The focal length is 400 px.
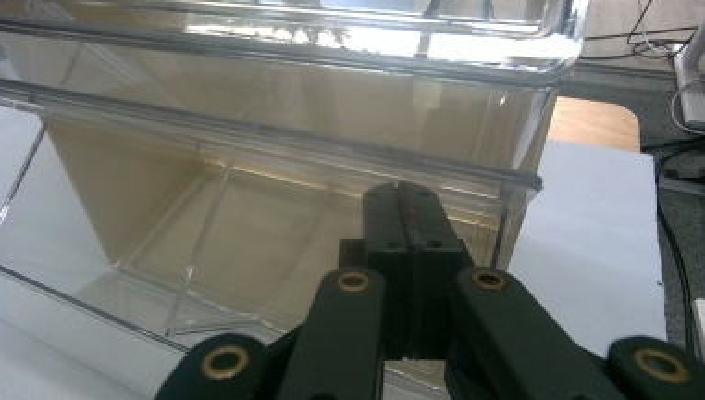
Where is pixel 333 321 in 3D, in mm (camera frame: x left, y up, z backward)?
(3, -19, -63)

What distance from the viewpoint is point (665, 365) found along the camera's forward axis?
0.055m

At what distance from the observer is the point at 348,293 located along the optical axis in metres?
0.070

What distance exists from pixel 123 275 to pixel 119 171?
78 millimetres

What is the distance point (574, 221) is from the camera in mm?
288

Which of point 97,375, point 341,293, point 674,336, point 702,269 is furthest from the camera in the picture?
point 702,269

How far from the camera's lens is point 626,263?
0.854 feet

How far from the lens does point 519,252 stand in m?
0.276

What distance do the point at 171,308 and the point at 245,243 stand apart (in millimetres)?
65

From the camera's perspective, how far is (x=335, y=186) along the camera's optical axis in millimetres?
328

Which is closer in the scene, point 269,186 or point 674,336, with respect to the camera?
point 269,186

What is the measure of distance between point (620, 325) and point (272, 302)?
215mm

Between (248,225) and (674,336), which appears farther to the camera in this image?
(674,336)

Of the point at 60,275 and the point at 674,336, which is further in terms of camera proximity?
the point at 674,336

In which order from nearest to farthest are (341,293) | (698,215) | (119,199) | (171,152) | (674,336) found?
(341,293), (119,199), (171,152), (674,336), (698,215)

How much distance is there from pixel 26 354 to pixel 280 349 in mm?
294

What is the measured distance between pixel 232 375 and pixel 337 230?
0.806 feet

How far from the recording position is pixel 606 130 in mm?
376

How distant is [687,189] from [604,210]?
3.590ft

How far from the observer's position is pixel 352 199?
317 millimetres

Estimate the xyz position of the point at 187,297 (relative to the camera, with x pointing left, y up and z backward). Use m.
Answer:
(0.114, -0.067, -0.281)

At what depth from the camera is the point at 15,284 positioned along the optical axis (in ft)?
1.002

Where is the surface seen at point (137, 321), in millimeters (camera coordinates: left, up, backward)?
(144, -82, -273)
